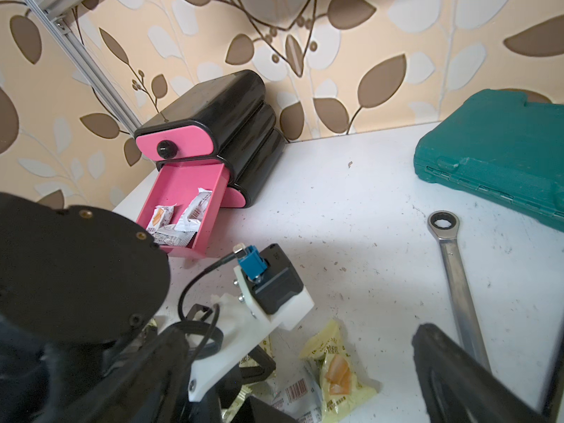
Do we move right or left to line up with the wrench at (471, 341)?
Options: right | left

right

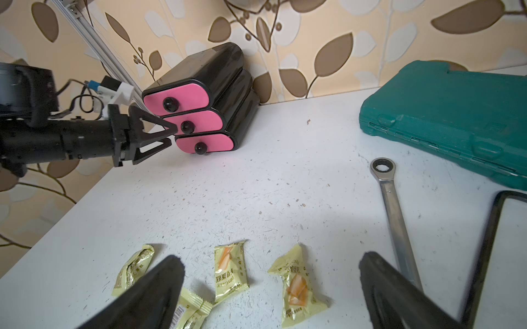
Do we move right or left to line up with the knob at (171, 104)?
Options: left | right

left

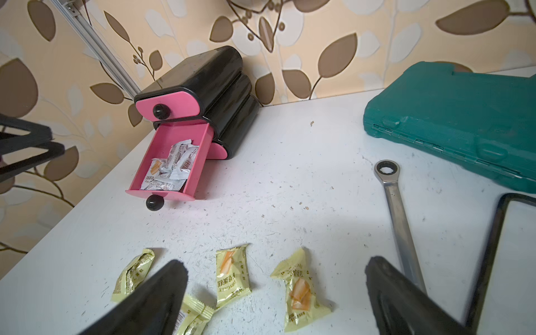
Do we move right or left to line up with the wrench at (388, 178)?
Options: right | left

right

